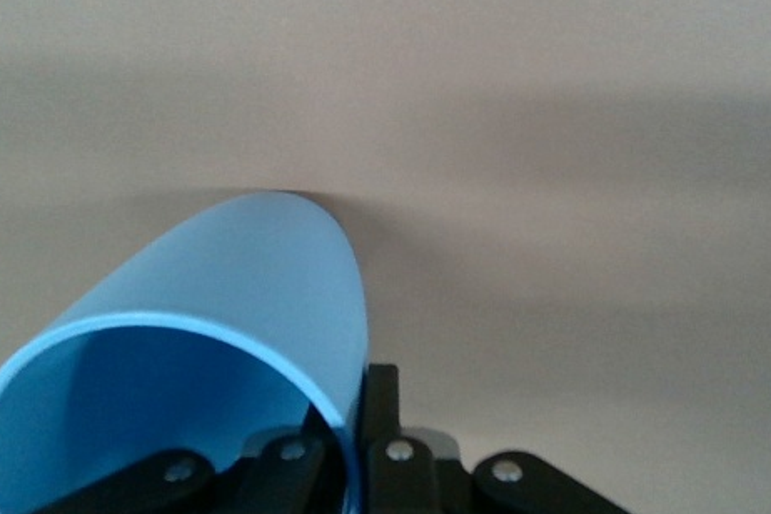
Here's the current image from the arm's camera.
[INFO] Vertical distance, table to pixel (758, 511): 0.0 cm
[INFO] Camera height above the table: 20.5 cm
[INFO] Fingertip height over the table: 6.5 cm
